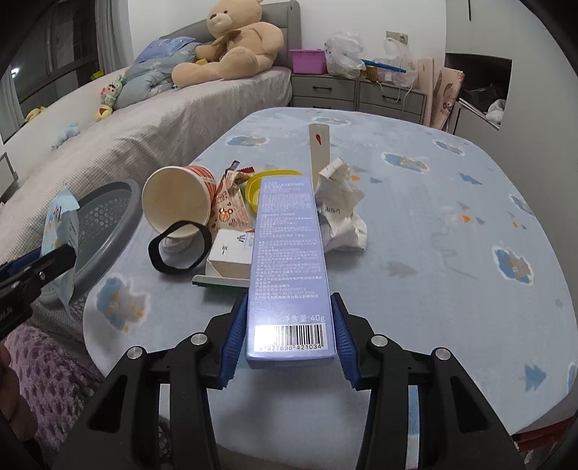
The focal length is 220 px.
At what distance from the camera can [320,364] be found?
91 millimetres

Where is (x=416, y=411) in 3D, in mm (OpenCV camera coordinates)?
(92, 122, 105)

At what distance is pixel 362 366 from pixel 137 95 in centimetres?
179.1

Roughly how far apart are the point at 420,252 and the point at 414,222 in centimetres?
4.6

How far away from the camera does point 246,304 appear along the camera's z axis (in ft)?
0.350

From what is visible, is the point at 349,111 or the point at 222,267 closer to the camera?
the point at 222,267

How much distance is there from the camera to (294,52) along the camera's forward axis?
42.41 inches

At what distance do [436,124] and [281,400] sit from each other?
5.561 ft

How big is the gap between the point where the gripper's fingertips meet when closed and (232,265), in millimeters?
64

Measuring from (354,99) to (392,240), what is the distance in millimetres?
1428

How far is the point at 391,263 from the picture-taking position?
7.70 inches

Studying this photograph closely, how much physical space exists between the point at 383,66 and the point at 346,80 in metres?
0.280

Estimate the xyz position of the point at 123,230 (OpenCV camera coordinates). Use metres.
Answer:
(-0.208, -0.014, 0.220)

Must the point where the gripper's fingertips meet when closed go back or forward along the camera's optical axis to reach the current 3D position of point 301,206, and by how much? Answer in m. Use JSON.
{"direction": "forward", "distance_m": 0.030}

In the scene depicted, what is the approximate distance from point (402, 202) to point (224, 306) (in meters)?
0.238

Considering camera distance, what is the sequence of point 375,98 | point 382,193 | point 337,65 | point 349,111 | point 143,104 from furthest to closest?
point 375,98
point 337,65
point 143,104
point 349,111
point 382,193

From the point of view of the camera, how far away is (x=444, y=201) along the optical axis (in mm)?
256

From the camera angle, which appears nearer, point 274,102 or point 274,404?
point 274,404

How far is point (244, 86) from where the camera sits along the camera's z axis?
0.822 meters

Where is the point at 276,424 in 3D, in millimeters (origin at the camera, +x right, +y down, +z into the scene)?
(-9, 121, 112)

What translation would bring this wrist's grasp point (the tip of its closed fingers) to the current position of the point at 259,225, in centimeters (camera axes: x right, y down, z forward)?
(-2.1, -4.8, 1.9)

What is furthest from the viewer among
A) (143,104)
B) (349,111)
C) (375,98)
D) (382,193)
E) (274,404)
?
(375,98)

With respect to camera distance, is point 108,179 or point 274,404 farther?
point 108,179

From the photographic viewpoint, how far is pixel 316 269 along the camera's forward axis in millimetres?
121

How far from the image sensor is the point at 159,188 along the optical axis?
6.99 inches

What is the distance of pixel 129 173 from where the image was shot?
17.55 inches

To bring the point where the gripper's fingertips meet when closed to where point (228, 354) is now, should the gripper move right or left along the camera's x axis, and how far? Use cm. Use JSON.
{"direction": "left", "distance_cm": 2.4}
